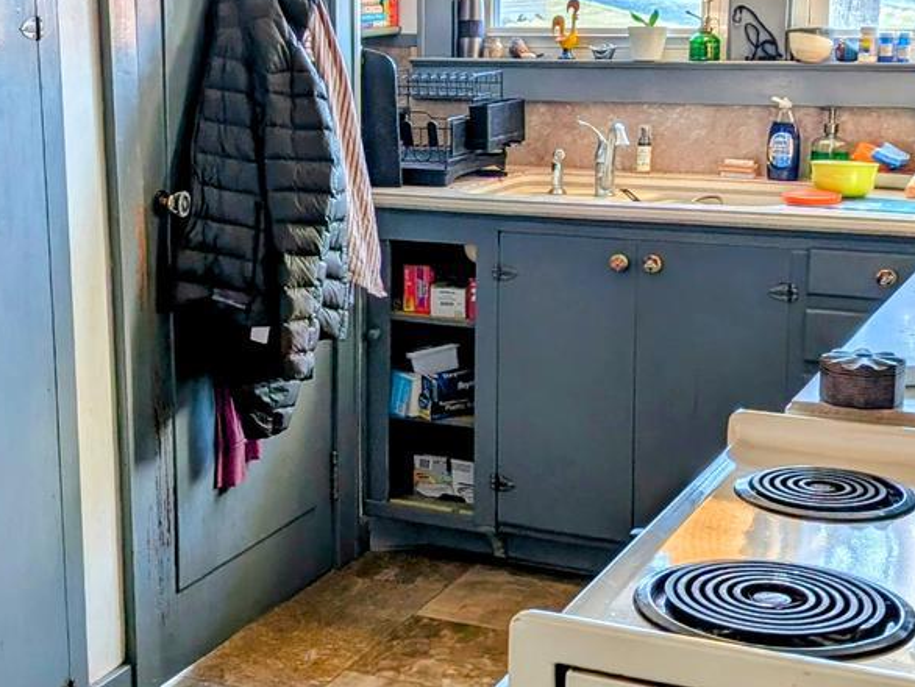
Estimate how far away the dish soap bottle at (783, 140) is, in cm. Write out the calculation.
Edge pixels: (786, 98), (781, 182)
Physical size: about 20.9 cm
Apparent size = sqrt((786 - 781)^2 + (182 - 98)^2) = 84 px
Focal length: about 1670 px
Distance = focal length * physical size / apparent size = 1670 * 20.9 / 84 = 415.5 cm
